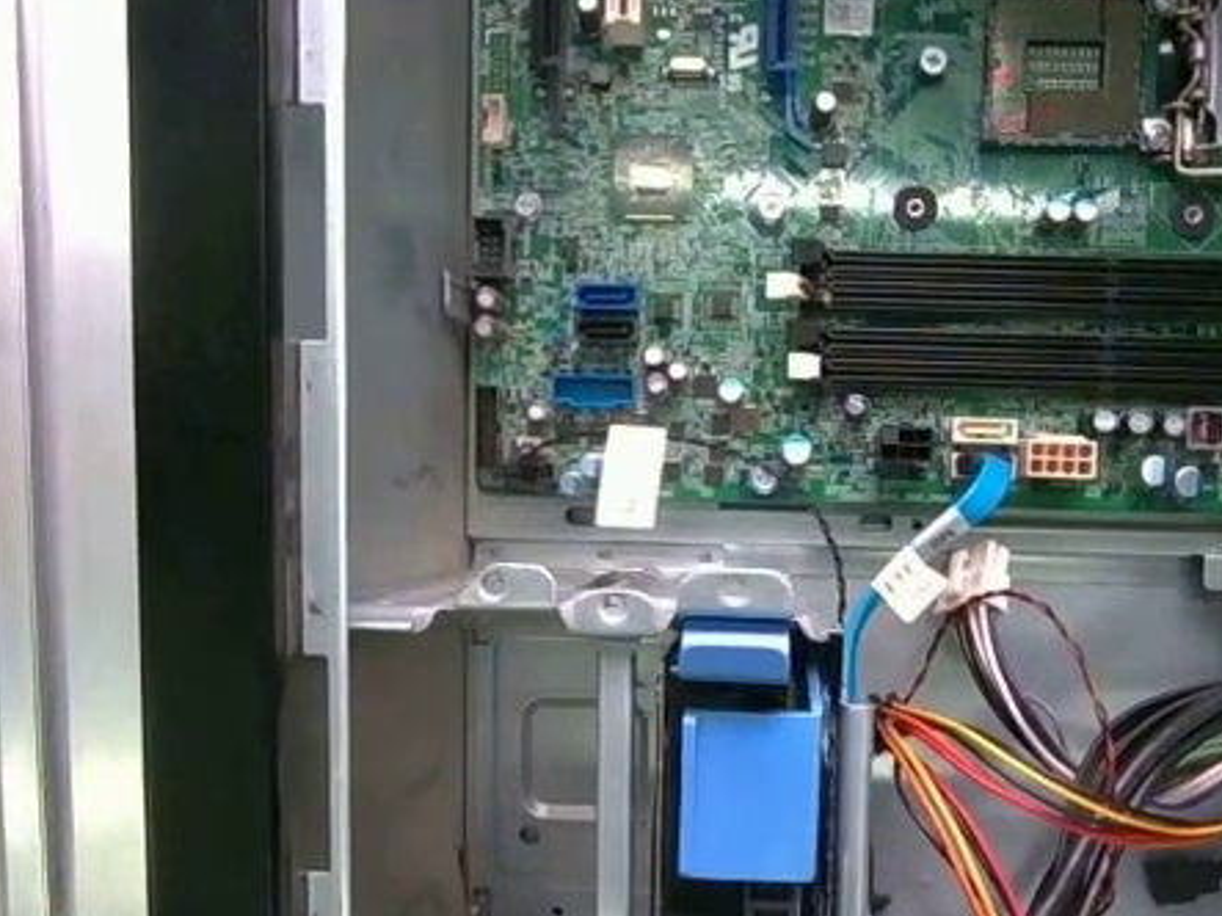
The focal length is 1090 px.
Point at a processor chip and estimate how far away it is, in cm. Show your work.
Position in the image: (1063, 48)
Opposite edges: (992, 66), (1141, 71)
Apparent span = √((1141 − 992)² + (71 − 66)²) = 149 px
True span ≈ 3.9 cm
Distance = focal length × true span ÷ apparent span = 1090 × 3.9 ÷ 149 = 28.5 cm
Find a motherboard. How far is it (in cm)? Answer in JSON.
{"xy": [837, 213], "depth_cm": 29.3}
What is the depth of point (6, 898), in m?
0.336
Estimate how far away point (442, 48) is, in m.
0.274
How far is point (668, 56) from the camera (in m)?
0.292
